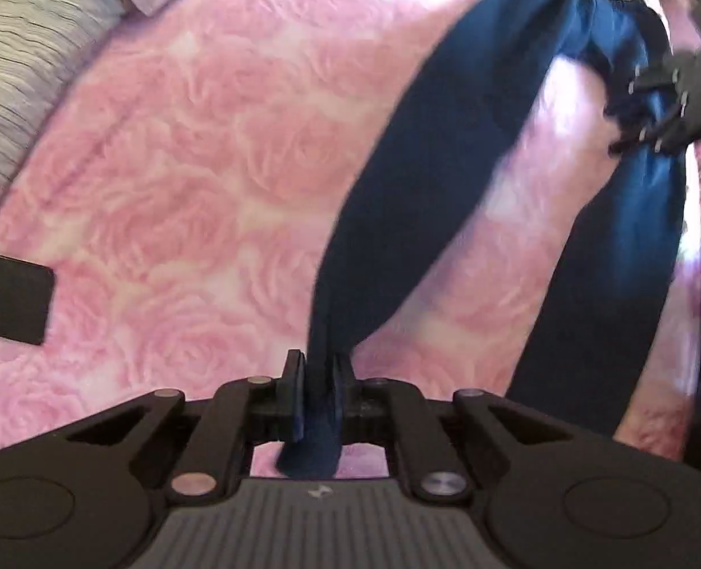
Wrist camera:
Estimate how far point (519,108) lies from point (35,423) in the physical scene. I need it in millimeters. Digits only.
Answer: 634
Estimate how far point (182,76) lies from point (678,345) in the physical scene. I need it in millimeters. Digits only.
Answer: 684
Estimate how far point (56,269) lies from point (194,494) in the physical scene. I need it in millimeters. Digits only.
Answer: 396
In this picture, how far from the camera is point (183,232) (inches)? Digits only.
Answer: 14.9
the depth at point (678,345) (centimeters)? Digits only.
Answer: 39.3
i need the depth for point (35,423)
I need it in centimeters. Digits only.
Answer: 30.3
